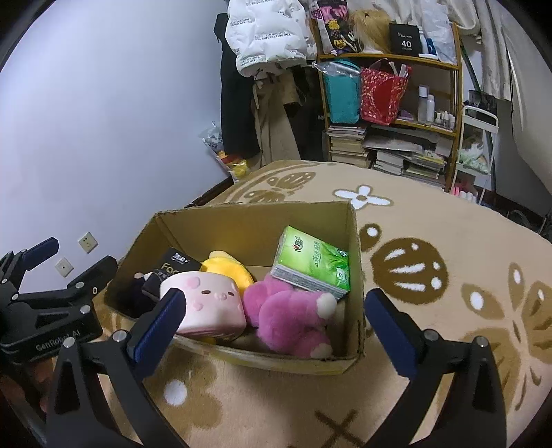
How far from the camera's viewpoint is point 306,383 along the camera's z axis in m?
0.177

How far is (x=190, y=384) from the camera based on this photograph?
0.609 ft

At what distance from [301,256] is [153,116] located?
110.6 centimetres

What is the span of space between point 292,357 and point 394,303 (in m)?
0.176

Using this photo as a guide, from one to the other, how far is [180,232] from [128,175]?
90.1 centimetres

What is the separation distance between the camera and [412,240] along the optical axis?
0.280m

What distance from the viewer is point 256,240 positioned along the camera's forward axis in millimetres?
258

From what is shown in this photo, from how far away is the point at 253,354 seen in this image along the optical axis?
0.114 metres

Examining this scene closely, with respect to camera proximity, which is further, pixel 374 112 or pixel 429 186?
pixel 374 112

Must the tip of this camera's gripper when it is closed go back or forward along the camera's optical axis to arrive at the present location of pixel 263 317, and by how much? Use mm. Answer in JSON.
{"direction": "forward", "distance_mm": 43}

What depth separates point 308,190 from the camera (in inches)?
17.22

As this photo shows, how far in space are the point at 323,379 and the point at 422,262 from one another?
206mm

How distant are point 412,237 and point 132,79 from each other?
124.9cm

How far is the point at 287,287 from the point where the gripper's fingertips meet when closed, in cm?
6.6

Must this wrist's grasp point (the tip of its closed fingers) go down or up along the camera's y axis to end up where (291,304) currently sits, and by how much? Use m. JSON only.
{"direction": "down", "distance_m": 0.024}

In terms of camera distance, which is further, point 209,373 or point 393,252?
point 393,252

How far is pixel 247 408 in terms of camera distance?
0.163 meters

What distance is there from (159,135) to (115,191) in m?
0.370

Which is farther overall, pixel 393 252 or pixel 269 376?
pixel 393 252

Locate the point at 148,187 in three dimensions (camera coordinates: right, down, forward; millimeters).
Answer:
(-684, -221, 982)

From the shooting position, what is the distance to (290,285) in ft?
0.640

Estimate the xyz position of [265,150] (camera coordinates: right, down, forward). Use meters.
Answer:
(-0.059, -0.434, 1.122)

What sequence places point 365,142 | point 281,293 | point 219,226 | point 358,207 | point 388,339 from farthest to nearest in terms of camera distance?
point 365,142
point 358,207
point 219,226
point 281,293
point 388,339

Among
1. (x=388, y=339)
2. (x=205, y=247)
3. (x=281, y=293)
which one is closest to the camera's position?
(x=388, y=339)

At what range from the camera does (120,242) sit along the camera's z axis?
0.932m

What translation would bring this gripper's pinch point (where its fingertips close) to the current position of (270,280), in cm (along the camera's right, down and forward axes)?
(-0.6, 1.4, 7.6)

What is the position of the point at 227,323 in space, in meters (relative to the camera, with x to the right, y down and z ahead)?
(-0.040, 0.079, 0.161)
